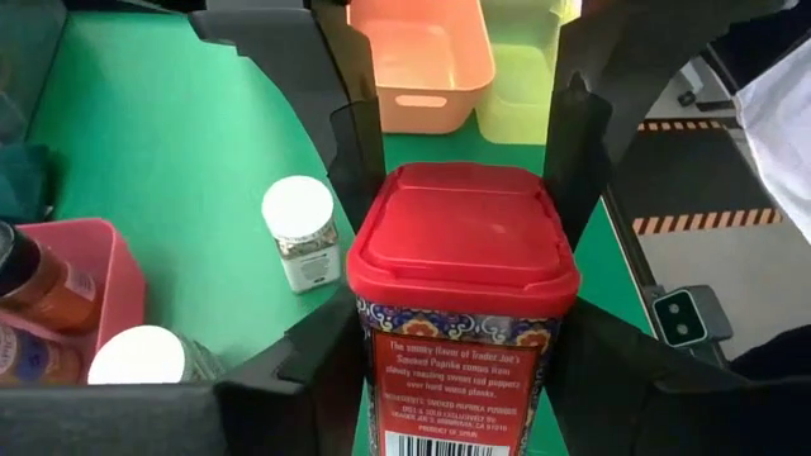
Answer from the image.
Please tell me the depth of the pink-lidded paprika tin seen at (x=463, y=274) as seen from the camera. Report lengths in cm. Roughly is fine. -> 8
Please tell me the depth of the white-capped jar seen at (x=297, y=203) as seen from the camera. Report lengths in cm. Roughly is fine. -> 27
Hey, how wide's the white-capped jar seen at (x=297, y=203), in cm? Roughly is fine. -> 4
